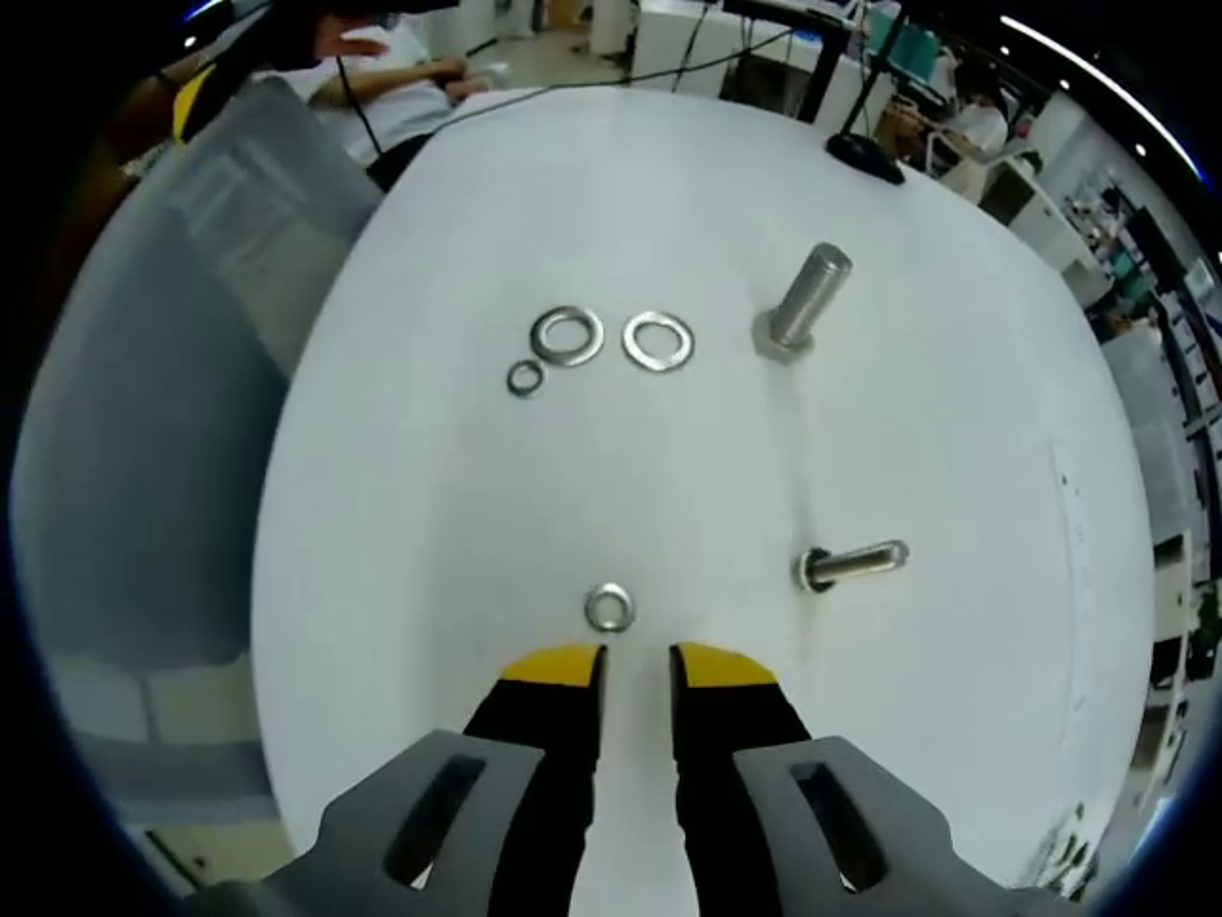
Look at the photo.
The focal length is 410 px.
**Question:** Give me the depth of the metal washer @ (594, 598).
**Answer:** Maybe 15 cm.

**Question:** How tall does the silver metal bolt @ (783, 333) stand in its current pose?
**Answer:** It's 7 cm tall.

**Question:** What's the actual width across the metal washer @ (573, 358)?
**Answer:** About 3 cm, judging by the image.

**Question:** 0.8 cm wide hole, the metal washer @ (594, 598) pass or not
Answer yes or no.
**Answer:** no

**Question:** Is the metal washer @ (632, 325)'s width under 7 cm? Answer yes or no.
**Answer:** yes

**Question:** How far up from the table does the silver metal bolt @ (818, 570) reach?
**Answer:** It stands 6 cm high.

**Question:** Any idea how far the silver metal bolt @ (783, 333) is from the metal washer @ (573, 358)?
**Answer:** ~10 cm

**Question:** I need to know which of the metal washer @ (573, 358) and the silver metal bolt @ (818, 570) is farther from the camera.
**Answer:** The metal washer.

